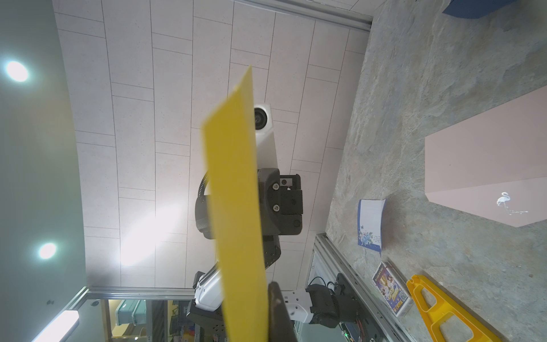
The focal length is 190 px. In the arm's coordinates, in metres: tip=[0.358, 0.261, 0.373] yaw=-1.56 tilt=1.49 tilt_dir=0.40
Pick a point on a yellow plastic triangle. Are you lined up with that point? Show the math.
Yellow plastic triangle: pixel (436, 315)
Spot straight below the gripper: (275, 291)
Offset right in the picture: about -0.228 m (measured parallel to the ground, though from here the point appears right of the landing spot)
Offset up in the picture: about 0.032 m (measured parallel to the ground, though from here the point appears below the landing spot)
Picture right, in the arm's axes = (cos(yaw), sin(yaw)) = (cos(-1.56), sin(-1.56)) = (0.011, -1.000)
Picture up, in the arm's axes = (-sin(yaw), cos(yaw)) = (1.000, 0.011)
Move = offset right * picture right + offset up * picture up = -0.228 * (0.011, -1.000) + 0.032 * (1.000, 0.011) = (0.029, 0.228) m
Goal = tip + move = (0.358, 0.261) + (0.029, 0.228) = (0.387, 0.489) m
Length of the move = sqrt(0.029^2 + 0.228^2) = 0.230 m
Lined up (within 0.02 m)? 0.230 >= 0.02, so no
